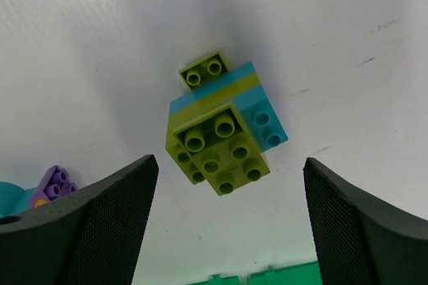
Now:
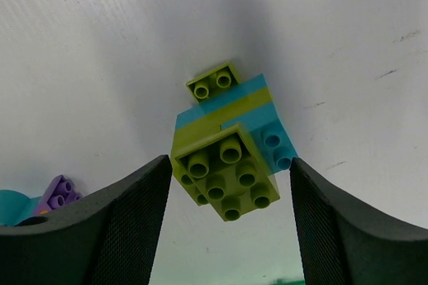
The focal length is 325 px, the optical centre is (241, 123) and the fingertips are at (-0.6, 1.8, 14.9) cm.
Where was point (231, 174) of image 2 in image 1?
[225, 150]
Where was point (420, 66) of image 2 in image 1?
[397, 54]
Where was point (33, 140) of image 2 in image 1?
[28, 131]
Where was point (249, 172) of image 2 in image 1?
[241, 145]
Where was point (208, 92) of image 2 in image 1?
[200, 79]
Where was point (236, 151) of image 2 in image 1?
[230, 125]
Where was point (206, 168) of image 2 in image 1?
[202, 142]
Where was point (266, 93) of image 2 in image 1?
[255, 77]
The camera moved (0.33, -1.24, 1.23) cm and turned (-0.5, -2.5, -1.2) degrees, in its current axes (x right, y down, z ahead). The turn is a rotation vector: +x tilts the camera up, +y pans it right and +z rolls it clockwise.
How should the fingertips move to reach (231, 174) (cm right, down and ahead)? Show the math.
In image 1: (225, 150)
Lens distortion: small
Without the rotation = (225, 150) rotated by (0.5, 2.5, 1.2) degrees = (239, 147)
Shift in y = 147 - 174 = -27 px
Pixels from centre = 147 - 123 = 24 px
Depth = (focal length * move down - pixels from centre * move ahead) / shift = (325 * (-1.24) - 24 * 1.23) / (-27) = (-403 - 29.52) / (-27) = -432.52 / (-27) = 16.0 cm
Right of the camera = (x - centre x) * depth / focal length = (231 - 241) * 16.0 / 325 = -0.5 cm
Down from the camera = (y - centre y) * depth / focal length = (174 - 123) * 16.0 / 325 = 2.5 cm
From the fingertips = (right, down, depth) - fingertips = (-0.5, 2.5, 16.0) - (-0.6, 1.8, 14.9) = (0.1, 0.7, 1.1) cm
Between the fingers? maybe
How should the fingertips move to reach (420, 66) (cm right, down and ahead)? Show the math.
In image 1: (397, 54)
Lens distortion: small
Without the rotation = (397, 54) rotated by (0.5, 2.5, 1.2) degrees = (417, 53)
Shift in y = 53 - 66 = -13 px
Pixels from centre = 53 - 123 = -70 px
Depth = (focal length * move down - pixels from centre * move ahead) / shift = (325 * (-1.24) - (-70) * 1.23) / (-13) = (-403 - (-86.1)) / (-13) = -316.9 / (-13) = 24.4 cm
Right of the camera ≈ 13.6 cm
Down from the camera ≈ -4.3 cm
From the fingertips = (right, down, depth) - fingertips = (13.6, -4.3, 24.4) - (-0.6, 1.8, 14.9) = (14.2, -6.1, 9.5) cm
Between the fingers? no
